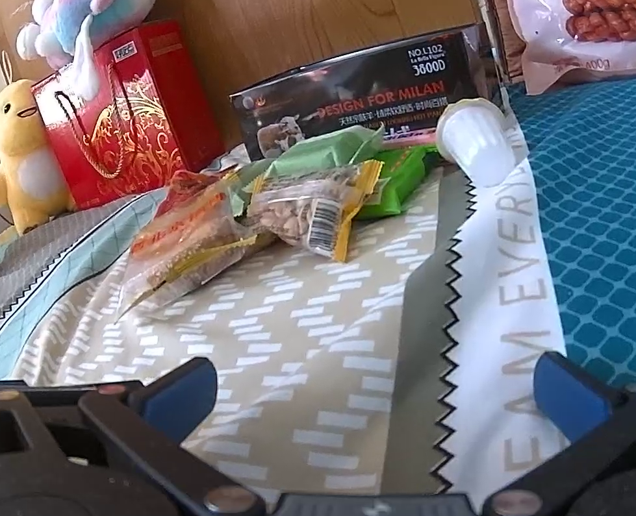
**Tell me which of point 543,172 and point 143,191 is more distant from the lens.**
point 143,191

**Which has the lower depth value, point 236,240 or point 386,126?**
point 236,240

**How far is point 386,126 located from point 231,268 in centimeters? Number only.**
15.1

